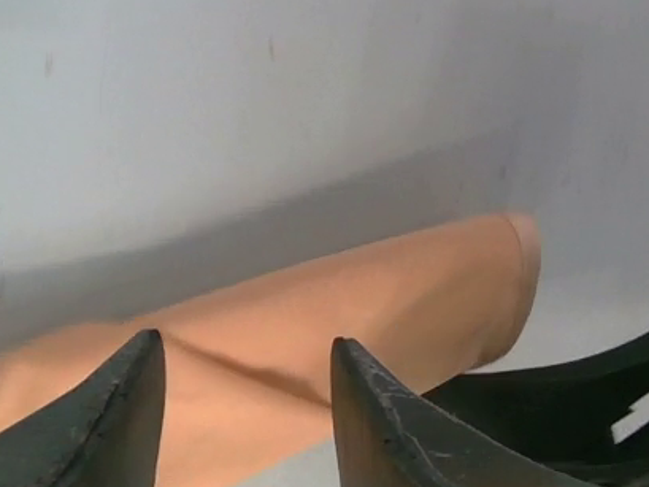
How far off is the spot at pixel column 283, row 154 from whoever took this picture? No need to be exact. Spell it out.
Two hundred forty-six millimetres.
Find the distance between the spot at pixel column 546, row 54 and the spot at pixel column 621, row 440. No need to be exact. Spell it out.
One hundred seventy-three millimetres.
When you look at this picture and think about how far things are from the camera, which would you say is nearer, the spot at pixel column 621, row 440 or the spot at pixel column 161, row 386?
The spot at pixel column 161, row 386.
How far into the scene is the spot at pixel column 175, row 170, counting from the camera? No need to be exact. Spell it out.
Two hundred twenty-one millimetres.
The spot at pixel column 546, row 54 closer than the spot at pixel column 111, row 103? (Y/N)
N.
